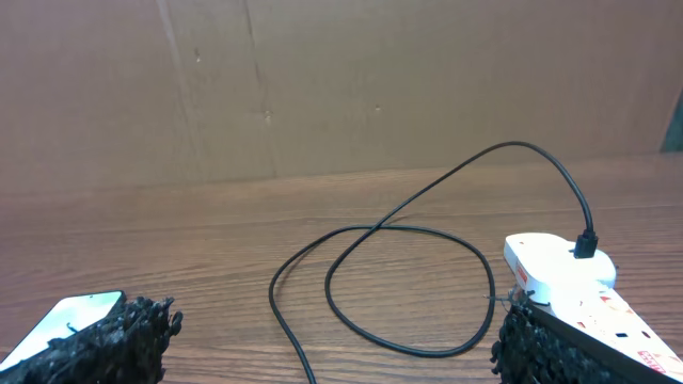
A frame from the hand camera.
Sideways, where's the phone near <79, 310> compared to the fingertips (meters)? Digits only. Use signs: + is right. -0.278
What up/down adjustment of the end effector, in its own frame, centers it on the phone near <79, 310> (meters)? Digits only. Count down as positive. 0.198
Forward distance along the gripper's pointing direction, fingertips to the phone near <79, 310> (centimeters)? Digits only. 20.6
